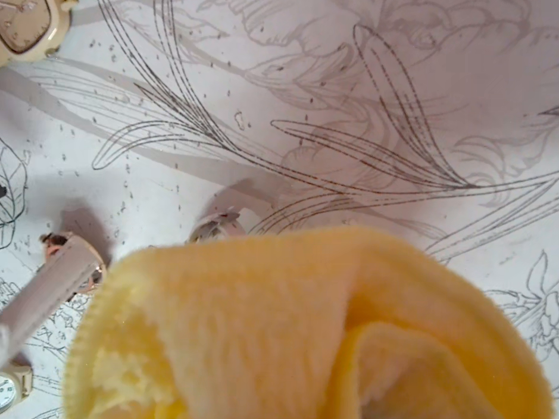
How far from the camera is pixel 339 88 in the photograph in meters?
0.137

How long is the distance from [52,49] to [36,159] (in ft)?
0.162

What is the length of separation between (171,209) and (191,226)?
1.1 cm

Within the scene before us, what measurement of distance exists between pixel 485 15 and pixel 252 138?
8.4 cm

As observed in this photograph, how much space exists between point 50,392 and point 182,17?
0.198 meters

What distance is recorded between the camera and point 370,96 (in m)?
0.136

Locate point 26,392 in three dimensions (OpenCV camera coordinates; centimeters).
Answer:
(-13.8, 9.2, 22.2)

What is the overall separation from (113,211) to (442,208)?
0.440ft

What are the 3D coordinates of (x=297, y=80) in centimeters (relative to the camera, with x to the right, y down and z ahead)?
(0.6, -4.3, 13.9)

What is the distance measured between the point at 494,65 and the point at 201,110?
0.330ft

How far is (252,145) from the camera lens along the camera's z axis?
0.494ft

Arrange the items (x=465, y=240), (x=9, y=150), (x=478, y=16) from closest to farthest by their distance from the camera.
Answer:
(x=478, y=16)
(x=465, y=240)
(x=9, y=150)

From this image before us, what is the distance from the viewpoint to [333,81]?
0.137 m

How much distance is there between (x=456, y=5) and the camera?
12.2 cm

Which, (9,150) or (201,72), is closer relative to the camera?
(201,72)

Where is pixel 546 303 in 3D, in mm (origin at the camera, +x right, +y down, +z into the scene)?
(91, 29, 145)

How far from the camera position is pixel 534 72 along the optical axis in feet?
0.404

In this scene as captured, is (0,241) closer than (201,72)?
No

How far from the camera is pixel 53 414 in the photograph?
0.745 feet

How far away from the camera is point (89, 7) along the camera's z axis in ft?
0.486

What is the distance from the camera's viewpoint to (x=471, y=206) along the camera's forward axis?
140 millimetres

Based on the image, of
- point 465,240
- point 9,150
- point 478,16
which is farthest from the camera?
point 9,150

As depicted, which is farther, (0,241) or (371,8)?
(0,241)
